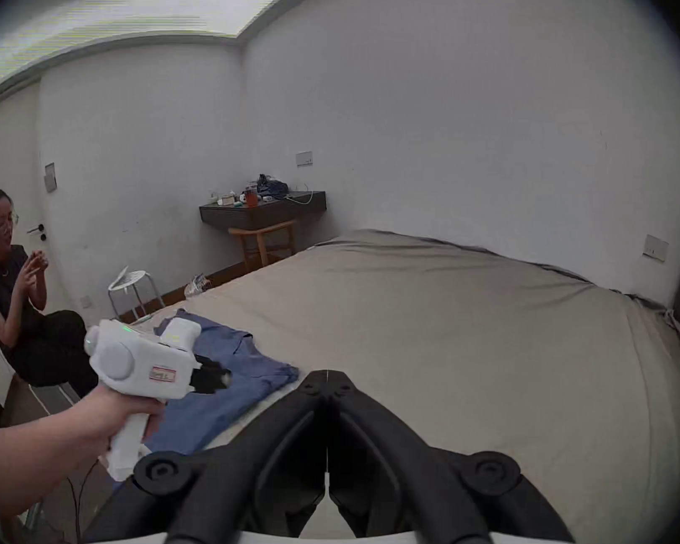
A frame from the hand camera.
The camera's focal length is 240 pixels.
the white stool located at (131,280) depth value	1146 millimeters.
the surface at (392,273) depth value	895 millimeters.
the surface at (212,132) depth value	1652 millimeters.
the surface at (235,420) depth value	354 millimeters.
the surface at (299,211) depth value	1451 millimeters.
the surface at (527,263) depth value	919 millimeters.
